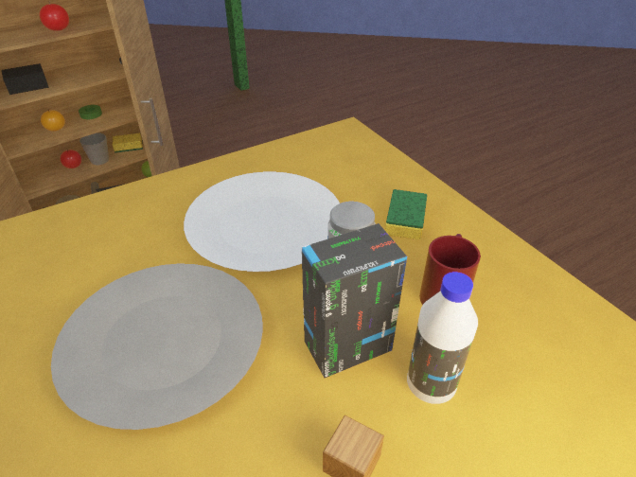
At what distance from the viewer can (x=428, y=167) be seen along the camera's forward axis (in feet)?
6.76

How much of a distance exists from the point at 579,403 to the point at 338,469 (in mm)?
303

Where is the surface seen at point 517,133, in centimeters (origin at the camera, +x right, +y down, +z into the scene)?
(91.4, -48.0, 226.9)

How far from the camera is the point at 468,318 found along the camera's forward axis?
50.5 cm

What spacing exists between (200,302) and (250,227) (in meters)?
0.17

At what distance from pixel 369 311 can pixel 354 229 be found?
124 millimetres

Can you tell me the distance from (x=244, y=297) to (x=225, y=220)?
0.611 ft

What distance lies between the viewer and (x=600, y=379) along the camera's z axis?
0.61m

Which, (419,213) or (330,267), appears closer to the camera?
(330,267)

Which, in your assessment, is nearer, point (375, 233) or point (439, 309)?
point (439, 309)

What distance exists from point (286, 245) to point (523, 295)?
1.188 feet

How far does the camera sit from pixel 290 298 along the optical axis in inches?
28.01

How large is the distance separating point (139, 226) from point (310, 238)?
28.5 cm

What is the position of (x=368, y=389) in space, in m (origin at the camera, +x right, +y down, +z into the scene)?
(0.061, 0.182, 0.601)

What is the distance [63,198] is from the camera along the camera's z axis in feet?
5.98

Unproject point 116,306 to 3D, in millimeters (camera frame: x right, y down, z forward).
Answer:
(-274, 92, 691)

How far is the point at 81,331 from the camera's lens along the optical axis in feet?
2.15

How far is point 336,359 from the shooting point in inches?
23.51

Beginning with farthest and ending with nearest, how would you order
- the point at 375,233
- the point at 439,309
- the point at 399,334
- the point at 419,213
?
1. the point at 419,213
2. the point at 399,334
3. the point at 375,233
4. the point at 439,309

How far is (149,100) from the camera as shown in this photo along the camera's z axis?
150.1cm

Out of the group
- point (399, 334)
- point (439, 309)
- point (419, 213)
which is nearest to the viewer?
point (439, 309)

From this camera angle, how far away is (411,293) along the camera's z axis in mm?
717
